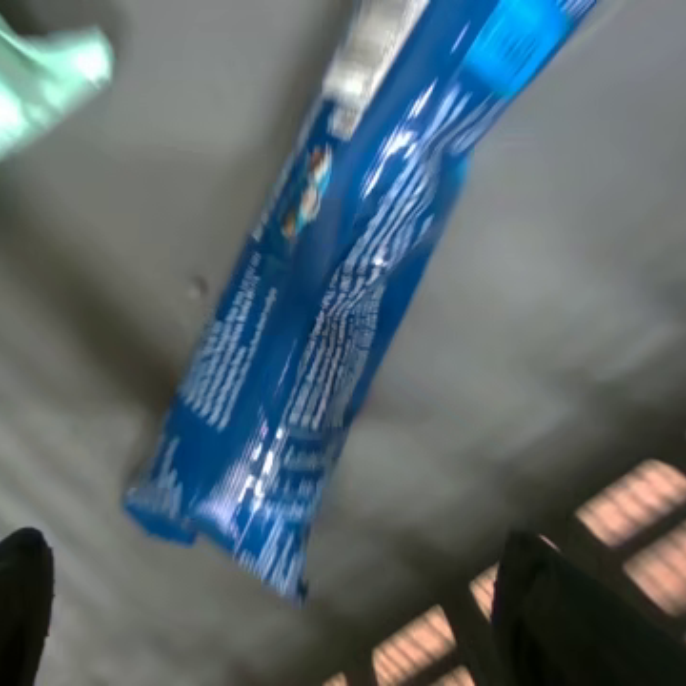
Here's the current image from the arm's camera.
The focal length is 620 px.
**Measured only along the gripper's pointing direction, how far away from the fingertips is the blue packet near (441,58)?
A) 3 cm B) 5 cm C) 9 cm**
C) 9 cm

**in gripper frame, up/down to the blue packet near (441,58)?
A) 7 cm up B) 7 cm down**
A) 7 cm up

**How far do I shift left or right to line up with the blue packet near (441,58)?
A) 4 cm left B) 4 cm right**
B) 4 cm right

